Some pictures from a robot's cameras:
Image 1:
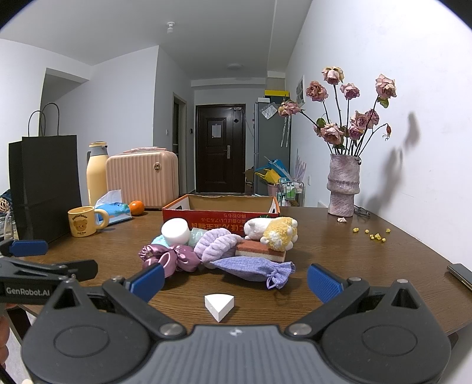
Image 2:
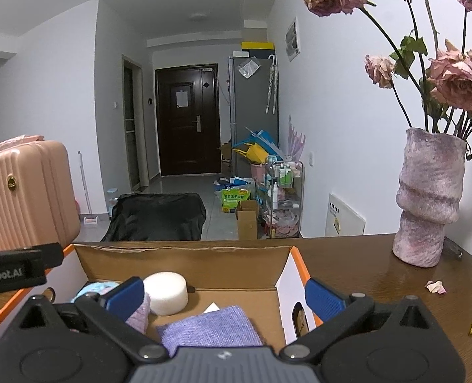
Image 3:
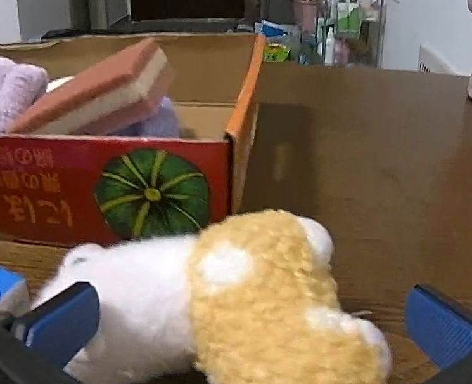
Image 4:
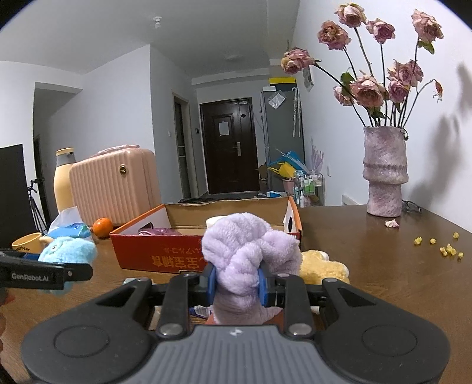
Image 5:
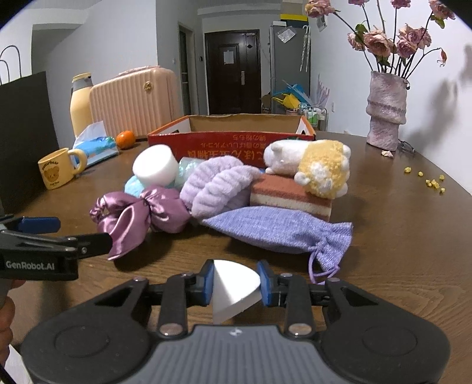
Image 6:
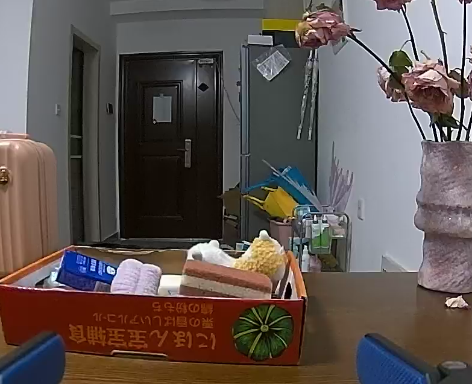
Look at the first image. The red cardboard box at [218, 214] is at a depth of 58.6 centimetres.
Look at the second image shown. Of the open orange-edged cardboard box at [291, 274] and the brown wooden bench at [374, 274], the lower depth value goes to the open orange-edged cardboard box.
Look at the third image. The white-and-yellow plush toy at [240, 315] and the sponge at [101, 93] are 17.1 centimetres apart.
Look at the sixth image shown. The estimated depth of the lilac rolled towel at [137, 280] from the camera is 50.4 centimetres.
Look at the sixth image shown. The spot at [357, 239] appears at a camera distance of 209.0 centimetres.
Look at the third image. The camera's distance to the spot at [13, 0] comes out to 244.6 centimetres.
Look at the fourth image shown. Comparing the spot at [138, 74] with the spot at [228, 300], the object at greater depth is the spot at [138, 74].
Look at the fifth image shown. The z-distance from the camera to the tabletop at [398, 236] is 22.9 centimetres.
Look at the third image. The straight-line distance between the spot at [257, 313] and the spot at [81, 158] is 12.8 centimetres.
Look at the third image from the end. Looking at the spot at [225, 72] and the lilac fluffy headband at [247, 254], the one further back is the spot at [225, 72].
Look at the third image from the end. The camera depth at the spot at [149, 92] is 247.6 centimetres.
